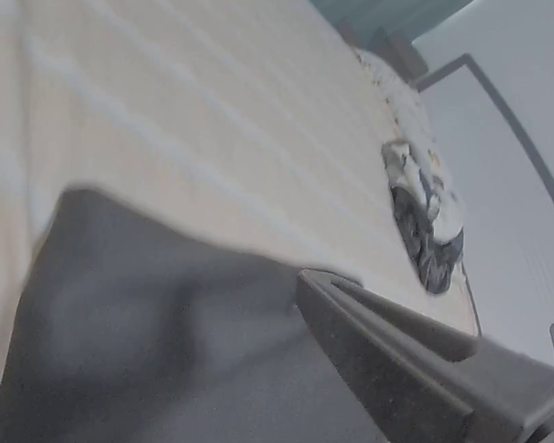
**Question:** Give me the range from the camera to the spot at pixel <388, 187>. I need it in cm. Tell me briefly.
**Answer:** Depth: 77.3 centimetres.

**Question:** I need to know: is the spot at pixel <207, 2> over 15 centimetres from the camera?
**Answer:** yes

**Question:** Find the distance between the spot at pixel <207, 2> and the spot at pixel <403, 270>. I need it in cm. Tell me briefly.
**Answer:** Looks like 51.3 centimetres.

